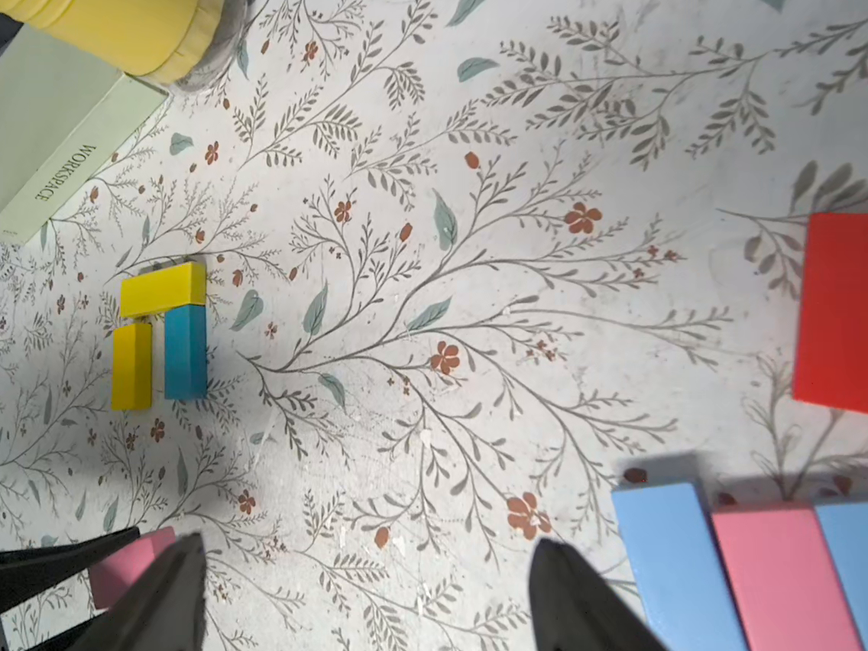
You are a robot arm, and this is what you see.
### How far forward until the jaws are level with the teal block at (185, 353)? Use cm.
Approximately 23.5 centimetres.

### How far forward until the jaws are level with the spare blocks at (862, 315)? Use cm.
Approximately 8.1 centimetres.

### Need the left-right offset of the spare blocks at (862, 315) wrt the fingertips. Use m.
Around 0.155 metres to the right.

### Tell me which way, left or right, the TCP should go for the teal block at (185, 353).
It's left for the teal block at (185, 353).

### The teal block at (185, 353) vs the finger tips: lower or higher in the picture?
The teal block at (185, 353) is higher in the picture.

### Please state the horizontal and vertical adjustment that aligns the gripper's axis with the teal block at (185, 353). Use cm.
Move the gripper 13.5 centimetres to the left and 11.6 centimetres down.

